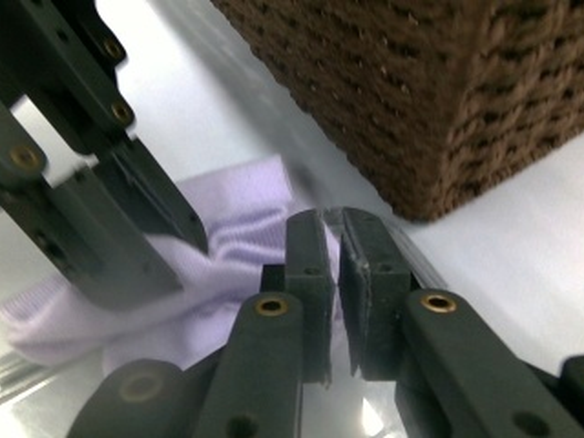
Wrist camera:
depth to point (66, 353): 11 centimetres.
distance from point (10, 252) to point (198, 132): 10 centimetres.
depth separation point (232, 334) to point (221, 64): 17 centimetres.
depth reading for point (360, 72): 14 centimetres.
point (198, 132) depth (from camera): 20 centimetres.
point-to-point distance point (471, 232)–point (360, 72): 8 centimetres.
distance camera to point (471, 232): 16 centimetres.
3D distance between point (221, 64) and point (232, 334): 20 centimetres.
